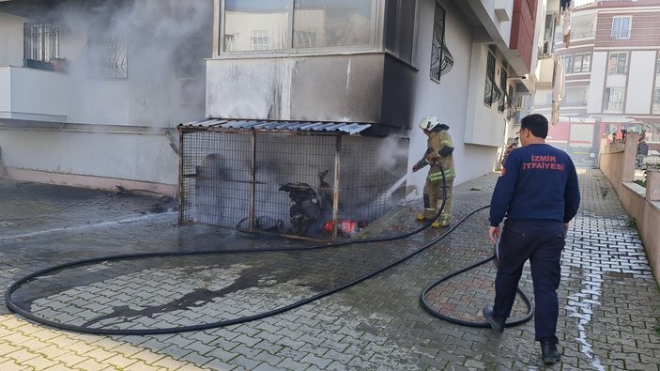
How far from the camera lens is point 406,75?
761 centimetres

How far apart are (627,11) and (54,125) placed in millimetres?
48301

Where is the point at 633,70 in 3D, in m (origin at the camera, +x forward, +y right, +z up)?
(41.28, 27.63, 10.44)

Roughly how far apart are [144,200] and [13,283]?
221 inches

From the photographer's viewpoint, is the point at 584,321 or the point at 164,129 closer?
the point at 584,321

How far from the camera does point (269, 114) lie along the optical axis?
745cm

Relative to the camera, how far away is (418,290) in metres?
4.78

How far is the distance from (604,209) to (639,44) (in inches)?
1598

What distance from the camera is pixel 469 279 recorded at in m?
5.16

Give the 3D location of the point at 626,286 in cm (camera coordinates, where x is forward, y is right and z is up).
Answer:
(500, 327, -112)

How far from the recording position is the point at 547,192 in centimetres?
336

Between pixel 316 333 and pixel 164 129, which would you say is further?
pixel 164 129

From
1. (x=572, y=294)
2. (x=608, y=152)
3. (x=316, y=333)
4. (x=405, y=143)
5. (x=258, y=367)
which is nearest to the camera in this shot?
(x=258, y=367)

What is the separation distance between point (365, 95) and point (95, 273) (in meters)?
4.24

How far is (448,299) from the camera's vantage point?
14.9ft

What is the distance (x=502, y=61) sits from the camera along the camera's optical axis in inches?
628

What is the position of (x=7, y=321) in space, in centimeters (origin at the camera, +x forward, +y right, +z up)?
(370, -264, -111)

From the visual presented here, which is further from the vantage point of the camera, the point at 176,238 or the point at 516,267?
the point at 176,238

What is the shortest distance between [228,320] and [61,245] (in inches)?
146

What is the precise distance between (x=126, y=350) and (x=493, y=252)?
4.70 meters

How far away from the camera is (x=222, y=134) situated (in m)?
8.18

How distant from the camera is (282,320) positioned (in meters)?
3.92

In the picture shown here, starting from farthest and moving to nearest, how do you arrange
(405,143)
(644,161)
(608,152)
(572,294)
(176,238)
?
(644,161)
(608,152)
(405,143)
(176,238)
(572,294)
